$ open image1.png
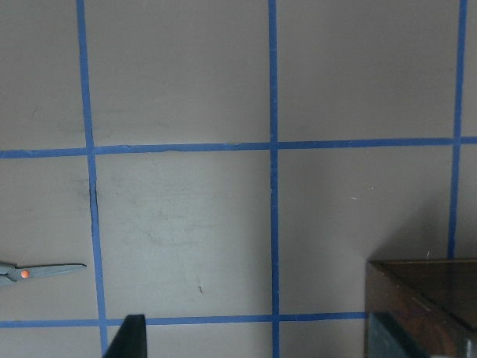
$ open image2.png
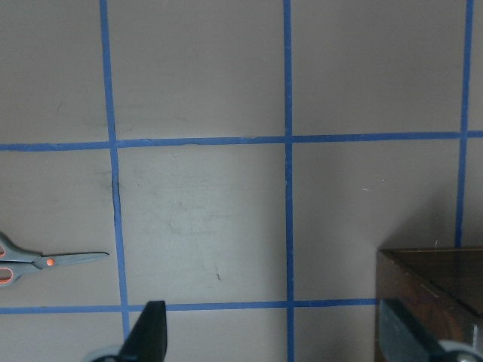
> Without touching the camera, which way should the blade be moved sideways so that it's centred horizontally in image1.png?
Right
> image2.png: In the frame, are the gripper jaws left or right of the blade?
Right
